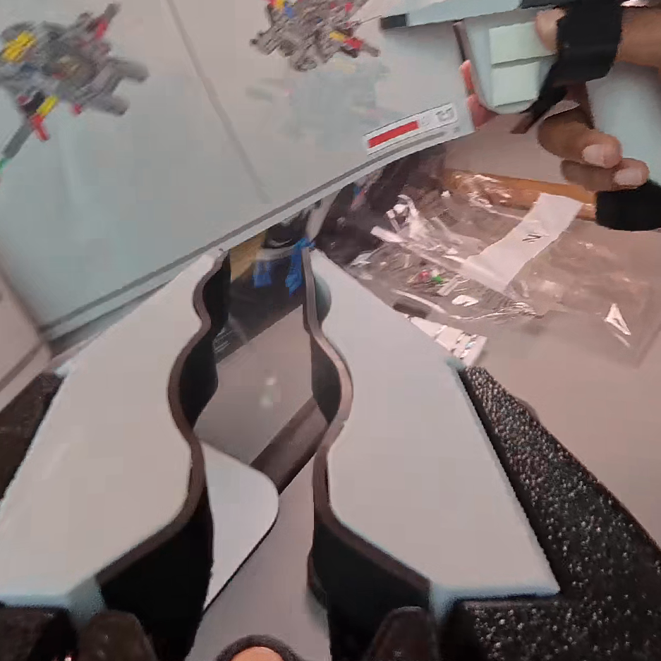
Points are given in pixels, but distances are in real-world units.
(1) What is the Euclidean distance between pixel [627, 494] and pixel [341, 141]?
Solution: 259 millimeters
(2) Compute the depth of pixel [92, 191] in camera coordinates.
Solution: 216 millimeters
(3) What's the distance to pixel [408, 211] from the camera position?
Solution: 536 millimeters
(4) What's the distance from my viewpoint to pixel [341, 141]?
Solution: 286 millimeters
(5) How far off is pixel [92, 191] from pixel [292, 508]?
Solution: 217 millimeters
